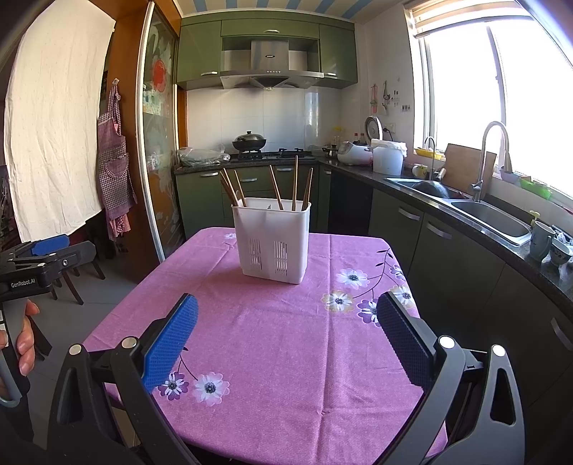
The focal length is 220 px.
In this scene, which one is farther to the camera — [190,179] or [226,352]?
[190,179]

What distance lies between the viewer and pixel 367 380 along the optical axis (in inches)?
9.32

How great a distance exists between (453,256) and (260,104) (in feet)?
7.255

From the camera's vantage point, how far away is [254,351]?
292mm

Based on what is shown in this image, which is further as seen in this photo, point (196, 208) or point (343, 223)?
point (196, 208)

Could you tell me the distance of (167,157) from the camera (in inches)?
61.35

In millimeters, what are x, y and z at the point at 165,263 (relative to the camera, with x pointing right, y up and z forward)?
(-308, -71, 509)

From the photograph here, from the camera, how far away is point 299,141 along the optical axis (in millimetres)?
2261

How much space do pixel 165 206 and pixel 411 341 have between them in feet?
5.815

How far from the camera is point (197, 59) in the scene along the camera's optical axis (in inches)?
55.38

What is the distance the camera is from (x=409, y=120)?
131.6 cm

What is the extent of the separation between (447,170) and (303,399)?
1388 mm

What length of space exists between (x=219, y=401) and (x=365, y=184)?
120.1 centimetres

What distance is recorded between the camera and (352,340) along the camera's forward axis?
0.304m

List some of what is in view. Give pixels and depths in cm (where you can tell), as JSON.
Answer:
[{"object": "steel sink", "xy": [492, 215]}, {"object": "pink tablecloth", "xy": [286, 340], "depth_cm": 31.2}]

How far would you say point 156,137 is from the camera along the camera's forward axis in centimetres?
130.9

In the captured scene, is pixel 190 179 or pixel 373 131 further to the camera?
pixel 190 179

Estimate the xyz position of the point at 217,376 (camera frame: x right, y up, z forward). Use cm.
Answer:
(-9.2, -19.2, 24.9)
